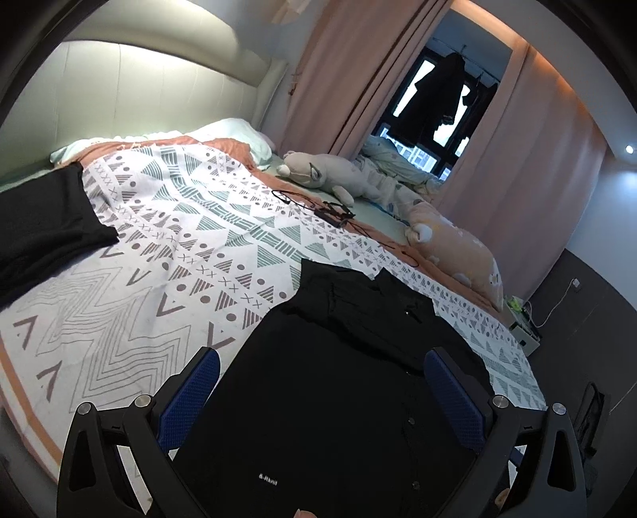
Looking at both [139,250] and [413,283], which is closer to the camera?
[139,250]

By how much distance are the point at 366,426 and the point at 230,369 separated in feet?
0.571

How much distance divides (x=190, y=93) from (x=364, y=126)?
104.1cm

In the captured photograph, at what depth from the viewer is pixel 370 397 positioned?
0.974 feet

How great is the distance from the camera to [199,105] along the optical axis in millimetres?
807

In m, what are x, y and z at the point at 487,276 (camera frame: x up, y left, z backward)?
(-0.001, -0.835, -1.001)

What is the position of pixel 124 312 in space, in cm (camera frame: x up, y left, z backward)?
(-4.2, 22.8, -21.8)

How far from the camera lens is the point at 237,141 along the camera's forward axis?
3.129ft

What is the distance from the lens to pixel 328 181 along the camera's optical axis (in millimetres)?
1140

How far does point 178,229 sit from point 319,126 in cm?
136.2

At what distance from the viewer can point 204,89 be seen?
773mm

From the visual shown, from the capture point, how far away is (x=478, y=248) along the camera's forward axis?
3.439ft

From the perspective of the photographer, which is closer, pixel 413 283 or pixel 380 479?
pixel 380 479

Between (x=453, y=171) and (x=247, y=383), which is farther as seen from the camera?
(x=453, y=171)

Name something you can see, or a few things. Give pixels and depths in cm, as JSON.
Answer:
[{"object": "patterned bedspread", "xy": [167, 255], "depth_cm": 33.4}, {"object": "pink curtains", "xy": [339, 76], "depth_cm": 119.0}]

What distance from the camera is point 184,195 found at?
1.735 ft

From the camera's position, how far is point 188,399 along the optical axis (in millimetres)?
75

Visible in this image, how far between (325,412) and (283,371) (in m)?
0.068
